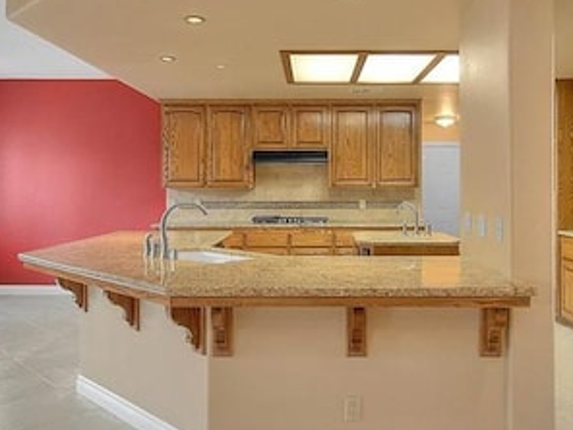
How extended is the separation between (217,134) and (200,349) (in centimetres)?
372

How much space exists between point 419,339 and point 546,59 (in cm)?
141

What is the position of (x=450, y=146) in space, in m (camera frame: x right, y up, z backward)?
(2.37, 1.00, -7.46)

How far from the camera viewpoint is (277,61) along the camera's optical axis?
405 cm

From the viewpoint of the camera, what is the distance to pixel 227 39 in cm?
350

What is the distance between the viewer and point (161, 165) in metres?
6.36

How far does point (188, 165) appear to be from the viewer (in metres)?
6.01

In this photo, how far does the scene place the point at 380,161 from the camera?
583 centimetres

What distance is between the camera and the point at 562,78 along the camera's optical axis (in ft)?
15.4

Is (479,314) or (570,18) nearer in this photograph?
(479,314)

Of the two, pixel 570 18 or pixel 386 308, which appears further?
pixel 570 18

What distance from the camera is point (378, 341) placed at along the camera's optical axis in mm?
2499

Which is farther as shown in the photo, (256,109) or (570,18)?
(256,109)

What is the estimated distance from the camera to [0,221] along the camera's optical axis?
6639 millimetres

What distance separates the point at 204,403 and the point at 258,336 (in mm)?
422

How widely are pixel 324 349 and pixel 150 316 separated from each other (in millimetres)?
1009

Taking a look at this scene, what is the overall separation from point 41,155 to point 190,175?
6.46 feet

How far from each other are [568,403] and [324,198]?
3.56 metres

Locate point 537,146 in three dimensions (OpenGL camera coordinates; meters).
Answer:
(1.14, 0.31, -2.32)

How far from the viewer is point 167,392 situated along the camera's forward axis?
9.40 ft

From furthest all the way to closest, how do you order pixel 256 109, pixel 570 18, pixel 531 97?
pixel 256 109
pixel 570 18
pixel 531 97

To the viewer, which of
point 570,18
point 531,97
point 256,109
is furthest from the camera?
point 256,109

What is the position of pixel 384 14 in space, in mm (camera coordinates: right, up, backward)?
(565, 1151, -2945)
